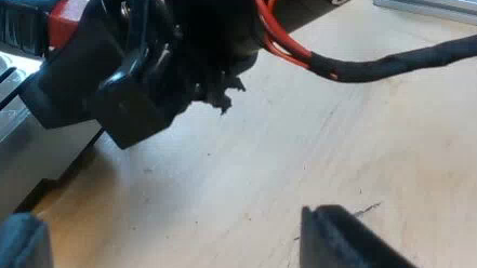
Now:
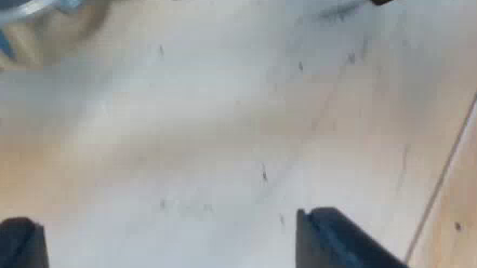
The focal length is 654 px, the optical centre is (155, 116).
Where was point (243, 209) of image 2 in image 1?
out of view
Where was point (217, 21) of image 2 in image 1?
[206, 242]
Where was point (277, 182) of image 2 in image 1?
out of view
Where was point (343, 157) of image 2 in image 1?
out of view
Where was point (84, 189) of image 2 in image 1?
out of view
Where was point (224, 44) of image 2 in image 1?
out of view
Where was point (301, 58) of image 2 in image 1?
out of view
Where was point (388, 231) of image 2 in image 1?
out of view
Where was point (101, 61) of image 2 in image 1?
out of view
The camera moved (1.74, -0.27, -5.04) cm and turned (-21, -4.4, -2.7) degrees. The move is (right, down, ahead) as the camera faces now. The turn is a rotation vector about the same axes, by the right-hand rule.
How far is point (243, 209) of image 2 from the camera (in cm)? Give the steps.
In image 1: out of view, so can't triangulate
Estimated depth ≈ 34.7 cm
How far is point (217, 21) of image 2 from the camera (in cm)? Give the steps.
In image 1: (206, 242)
Lens distortion: small
Corrected for the turn = (206, 242) rotated by (21, 4.4, 2.7) degrees = (257, 3)
Disparity in x = 257 - 217 = 40 px
Pixels from centre = 257 - 155 = 102 px
Depth = (focal length · move right - pixels from centre · move ahead) / disparity = (654 · 1.74 - 102 · (-5.04)) / 40 = (1137.96 - (-514.08)) / 40 = 1652.04 / 40 = 41.3 cm
